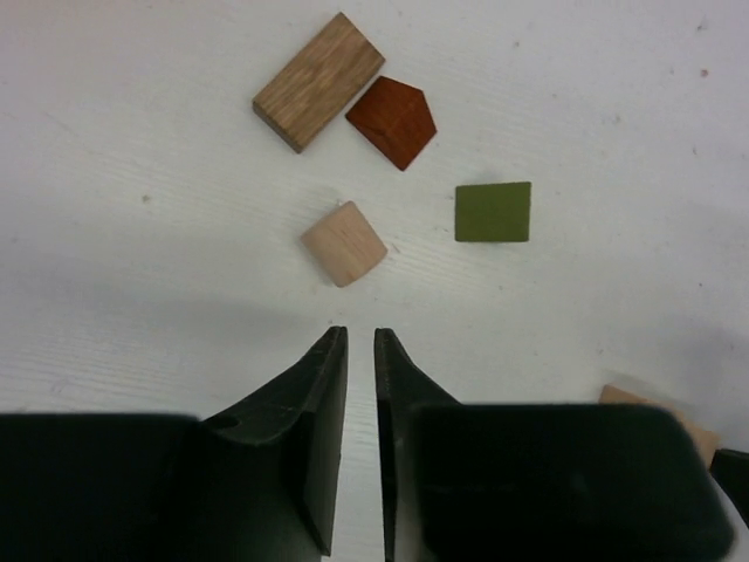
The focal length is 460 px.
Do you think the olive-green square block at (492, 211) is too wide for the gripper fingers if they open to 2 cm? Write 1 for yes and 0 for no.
1
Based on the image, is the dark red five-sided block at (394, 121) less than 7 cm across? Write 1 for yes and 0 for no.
1
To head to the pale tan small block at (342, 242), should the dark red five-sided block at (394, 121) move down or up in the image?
down
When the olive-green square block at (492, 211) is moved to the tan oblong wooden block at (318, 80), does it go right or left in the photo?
left
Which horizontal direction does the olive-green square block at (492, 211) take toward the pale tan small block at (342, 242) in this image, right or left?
left
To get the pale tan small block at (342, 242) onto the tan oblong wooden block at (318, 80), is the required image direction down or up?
up
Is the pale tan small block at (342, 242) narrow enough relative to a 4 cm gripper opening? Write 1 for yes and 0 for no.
1
